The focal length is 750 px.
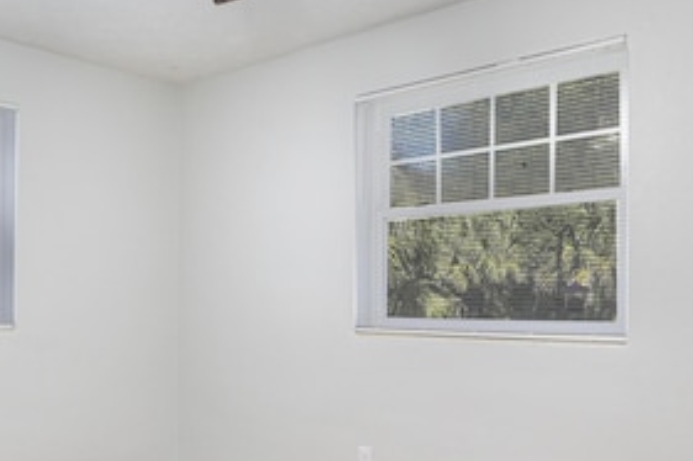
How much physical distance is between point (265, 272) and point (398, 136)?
3.40 feet

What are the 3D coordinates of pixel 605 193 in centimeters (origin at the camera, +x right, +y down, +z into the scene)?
(101, -13, 335)

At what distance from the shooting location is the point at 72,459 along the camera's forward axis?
3.92 metres

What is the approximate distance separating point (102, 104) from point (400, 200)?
1.81m

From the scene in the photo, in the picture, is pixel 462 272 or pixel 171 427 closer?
pixel 462 272

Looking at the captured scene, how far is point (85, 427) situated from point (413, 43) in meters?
2.67

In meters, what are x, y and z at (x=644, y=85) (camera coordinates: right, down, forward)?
(1.10, -0.54, 3.25)

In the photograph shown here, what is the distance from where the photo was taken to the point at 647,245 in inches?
126

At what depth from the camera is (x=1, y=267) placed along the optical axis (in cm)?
376

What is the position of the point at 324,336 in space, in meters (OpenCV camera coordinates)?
(-0.13, 0.56, 4.00)

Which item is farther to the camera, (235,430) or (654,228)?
(235,430)

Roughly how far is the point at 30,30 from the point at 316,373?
7.55ft

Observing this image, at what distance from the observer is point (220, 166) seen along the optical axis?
4.52 meters

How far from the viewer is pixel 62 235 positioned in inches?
158

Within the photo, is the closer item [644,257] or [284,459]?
[644,257]

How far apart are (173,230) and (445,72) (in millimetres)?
1921

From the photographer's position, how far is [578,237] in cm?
343

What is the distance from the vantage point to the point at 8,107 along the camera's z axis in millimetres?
3792

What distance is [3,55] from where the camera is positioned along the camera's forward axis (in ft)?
12.4

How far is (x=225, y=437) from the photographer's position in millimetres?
4344

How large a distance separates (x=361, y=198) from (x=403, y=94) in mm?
540
